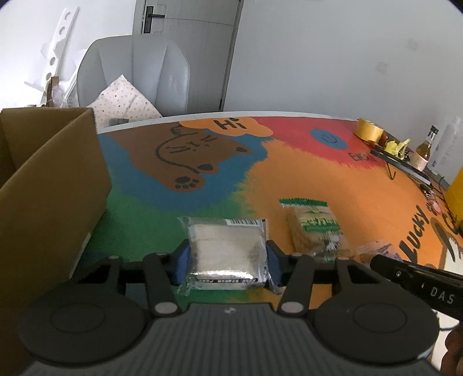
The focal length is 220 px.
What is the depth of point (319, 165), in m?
0.317
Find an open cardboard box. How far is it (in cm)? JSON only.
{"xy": [52, 202], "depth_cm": 9.3}
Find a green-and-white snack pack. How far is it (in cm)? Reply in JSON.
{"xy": [314, 226], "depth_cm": 18.3}
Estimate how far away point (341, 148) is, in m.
0.395
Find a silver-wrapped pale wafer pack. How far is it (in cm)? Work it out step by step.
Position in the image: (229, 246)
Edge pixels: (223, 218), (230, 290)
Span in the image = sqrt((230 - 223)**2 + (290 - 218)**2) = 72 px
Physical span ~ 5.0 cm
Distance = focal length * physical span / span in the image = 220 * 5.0 / 72 = 15.3 cm
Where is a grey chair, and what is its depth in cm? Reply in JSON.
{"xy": [133, 78], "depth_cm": 73.5}
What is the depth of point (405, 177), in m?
0.376
